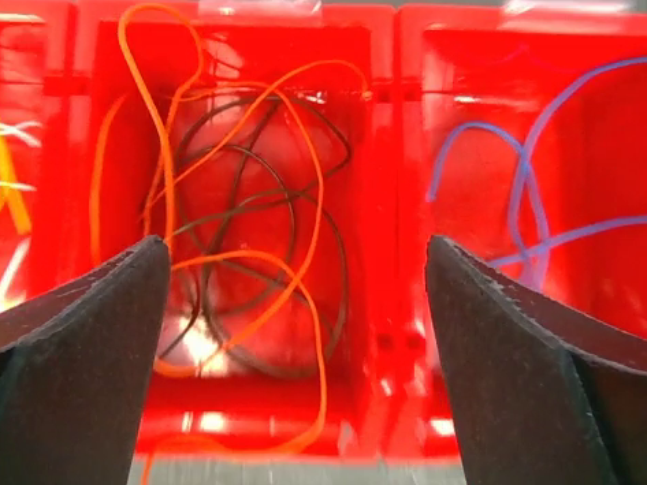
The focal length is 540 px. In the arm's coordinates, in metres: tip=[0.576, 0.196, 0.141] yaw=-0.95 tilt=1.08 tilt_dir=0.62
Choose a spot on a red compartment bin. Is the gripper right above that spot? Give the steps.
Red compartment bin: pixel (634, 145)
Where the gripper would land: (299, 263)
Error right in the picture ≈ 0.147 m
Error up in the picture ≈ 0.049 m
Picture right, in the arm's axes = (cos(yaw), sin(yaw)) = (cos(-0.95), sin(-0.95)) = (0.582, -0.813)
Picture up, in the arm's axes = (-sin(yaw), cos(yaw)) = (0.813, 0.582)
Move = error right × picture right + error up × picture up = 0.147 × (0.582, -0.813) + 0.049 × (0.813, 0.582) = (0.125, -0.091) m
Goal = tip + move = (0.576, 0.196) + (0.125, -0.091) = (0.701, 0.105) m
Distance to move = √(0.125² + (-0.091)²) = 0.155 m
Lined up (within 0.02 m)? 0.155 ≥ 0.02, so no
